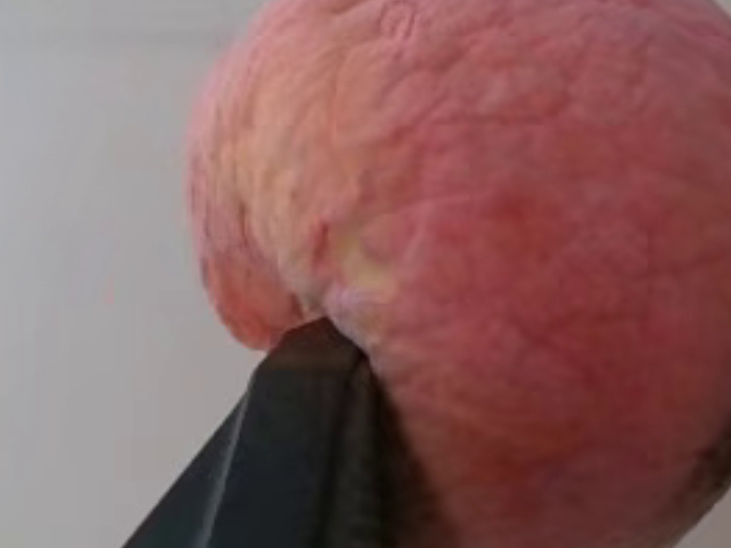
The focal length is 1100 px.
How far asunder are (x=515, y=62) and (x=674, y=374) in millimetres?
26

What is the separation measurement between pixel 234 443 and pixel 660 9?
0.159 ft

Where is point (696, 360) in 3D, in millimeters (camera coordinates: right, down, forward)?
(24, 6, 78)

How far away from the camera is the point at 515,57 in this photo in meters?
0.08

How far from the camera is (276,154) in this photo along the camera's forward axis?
3.48 inches

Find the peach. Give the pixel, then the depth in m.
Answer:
(512,262), 0.077 m

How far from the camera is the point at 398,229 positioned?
80mm

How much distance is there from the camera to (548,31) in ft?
0.28

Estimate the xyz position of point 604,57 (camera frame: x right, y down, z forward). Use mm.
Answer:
(18, -17, 83)

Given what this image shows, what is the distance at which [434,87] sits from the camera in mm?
83

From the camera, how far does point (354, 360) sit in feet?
0.26

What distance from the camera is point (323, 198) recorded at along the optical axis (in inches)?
3.30

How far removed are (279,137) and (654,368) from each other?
3.5cm

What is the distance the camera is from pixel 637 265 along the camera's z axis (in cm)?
7.7
